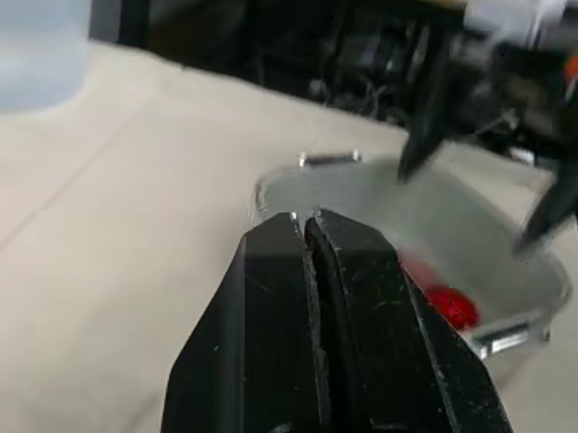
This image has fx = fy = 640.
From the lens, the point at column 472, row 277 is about 40.4 centimetres away.
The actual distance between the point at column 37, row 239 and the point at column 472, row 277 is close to 27.6 centimetres.
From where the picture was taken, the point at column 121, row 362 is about 33.3 centimetres away.
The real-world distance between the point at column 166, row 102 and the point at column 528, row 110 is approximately 36.2 centimetres.
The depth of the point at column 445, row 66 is 32.8 centimetres.
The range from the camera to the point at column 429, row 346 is 6.6 centimetres.
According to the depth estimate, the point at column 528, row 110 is 32.5 centimetres from the camera.
